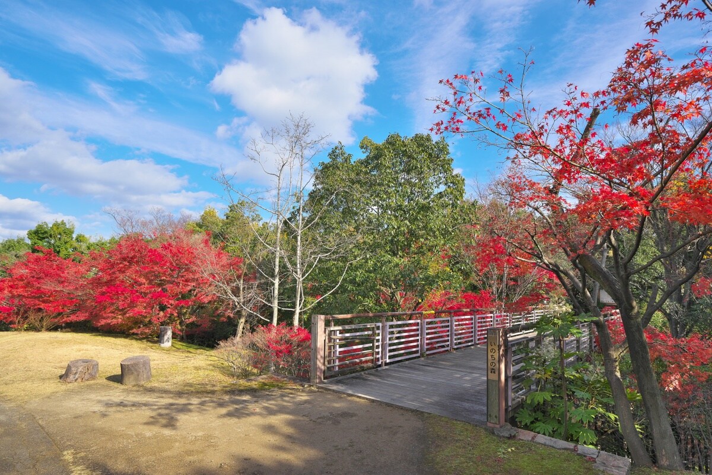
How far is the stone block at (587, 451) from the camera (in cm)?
362.7
